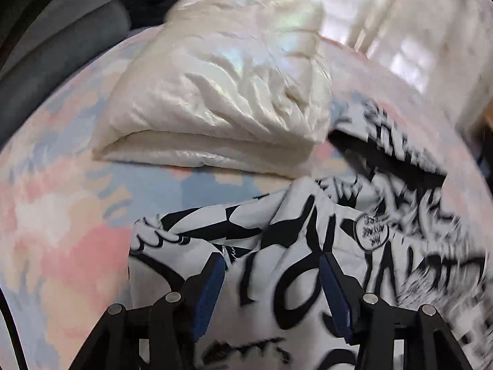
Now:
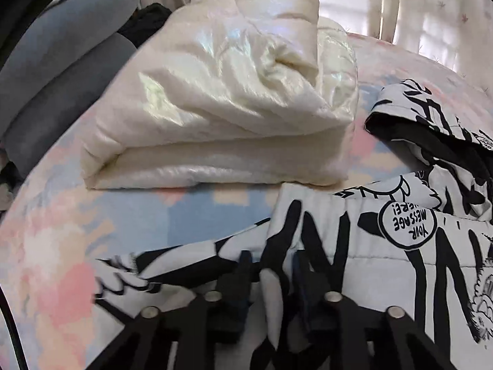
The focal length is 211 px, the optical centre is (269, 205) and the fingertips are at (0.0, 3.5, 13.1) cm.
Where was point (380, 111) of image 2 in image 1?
[341, 129]
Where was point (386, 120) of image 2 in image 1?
[344, 137]
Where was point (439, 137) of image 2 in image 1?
[383, 155]
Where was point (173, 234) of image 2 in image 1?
[186, 202]
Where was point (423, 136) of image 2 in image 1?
[371, 152]
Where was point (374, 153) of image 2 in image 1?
[331, 158]
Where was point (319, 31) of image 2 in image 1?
[312, 61]
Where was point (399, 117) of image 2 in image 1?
[354, 137]
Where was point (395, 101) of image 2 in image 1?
[354, 122]
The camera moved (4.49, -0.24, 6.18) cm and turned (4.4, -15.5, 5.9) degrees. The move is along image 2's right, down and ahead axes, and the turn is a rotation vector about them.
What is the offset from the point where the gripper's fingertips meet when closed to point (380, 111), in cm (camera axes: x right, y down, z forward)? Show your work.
Same point in image 1: (341, 129)
Lens distortion: too large to triangulate
Depth ≈ 19.4 cm
Right of the camera ≈ 12.4 cm
Down from the camera ≈ -10.6 cm
From the fingertips = (right, down, depth) - fingertips = (12.4, -10.6, 19.4) - (0.0, 3.5, 13.1) = (12.4, -14.1, 6.3) cm
Between the fingers? no
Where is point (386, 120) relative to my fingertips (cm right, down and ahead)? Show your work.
Same point in image 1: (344, 137)
Lens distortion: too large to triangulate
Depth ≈ 20.1 cm
Right of the camera ≈ 13.5 cm
Down from the camera ≈ -9.8 cm
From the fingertips = (right, down, depth) - fingertips = (13.5, -9.8, 20.1) - (0.0, 3.5, 13.1) = (13.5, -13.3, 7.0) cm
Between the fingers? no
